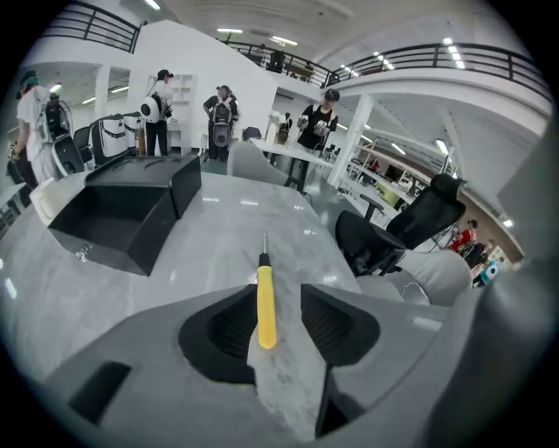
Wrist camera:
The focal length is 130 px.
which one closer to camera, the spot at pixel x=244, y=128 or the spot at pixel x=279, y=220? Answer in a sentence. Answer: Between the spot at pixel x=244, y=128 and the spot at pixel x=279, y=220, the one more in the foreground is the spot at pixel x=279, y=220.
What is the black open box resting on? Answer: It is resting on the grey tabletop.
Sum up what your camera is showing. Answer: It shows a gripper over a grey table with a yellow-handled tool between its fingers and a black box nearby, in a busy open workspace with people in the background.
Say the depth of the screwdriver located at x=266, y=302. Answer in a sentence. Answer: In camera coordinates, the screwdriver located at x=266, y=302 has a depth of 13.4cm.
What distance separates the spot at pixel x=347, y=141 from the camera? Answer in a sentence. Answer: The spot at pixel x=347, y=141 appears at a camera distance of 264.2cm.
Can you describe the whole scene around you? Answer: I'm looking across a grey tabletop in a large, bright indoor space with white walls and an upper level behind black railings. A screwdriver with a yellow handle lies between the dark fingers of my gripper, and an open black box sits on the table to the left. Several people, some wearing caps and backpacks, are standing in the background, and there is a black office chair on the right.
